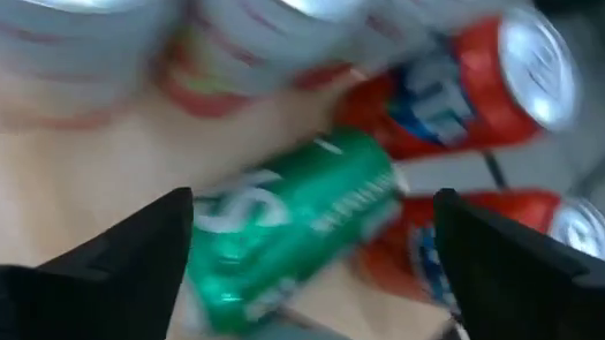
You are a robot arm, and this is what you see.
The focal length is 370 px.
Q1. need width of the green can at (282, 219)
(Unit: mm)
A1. The green can at (282, 219): about 56mm.

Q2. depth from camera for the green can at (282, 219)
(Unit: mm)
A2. I'd say 161mm.

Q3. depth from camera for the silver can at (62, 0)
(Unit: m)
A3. Looks like 0.084m.

